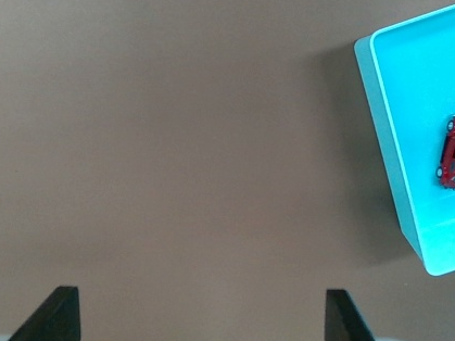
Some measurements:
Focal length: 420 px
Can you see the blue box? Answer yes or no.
yes
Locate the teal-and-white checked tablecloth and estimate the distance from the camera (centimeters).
not in frame
